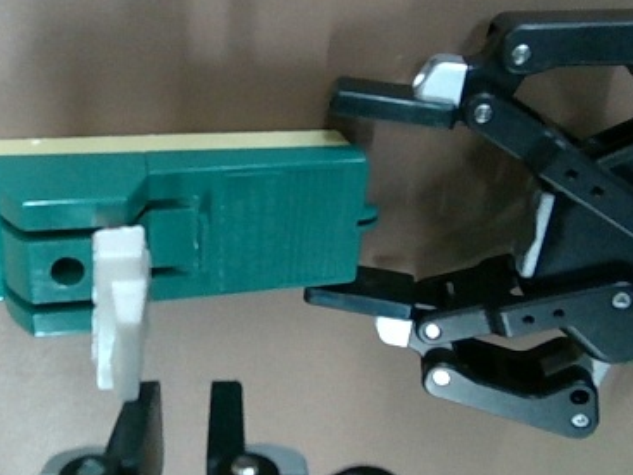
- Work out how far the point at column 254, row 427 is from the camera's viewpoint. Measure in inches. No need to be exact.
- 11 in from the camera.
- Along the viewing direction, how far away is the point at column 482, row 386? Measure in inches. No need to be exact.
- Roughly 9 in from the viewpoint.
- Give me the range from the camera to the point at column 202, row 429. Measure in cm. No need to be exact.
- Depth: 27 cm.
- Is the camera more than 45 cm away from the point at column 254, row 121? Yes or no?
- No.
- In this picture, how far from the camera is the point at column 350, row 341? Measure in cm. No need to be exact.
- I'd estimate 27 cm.
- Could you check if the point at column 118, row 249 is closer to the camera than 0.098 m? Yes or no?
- No.
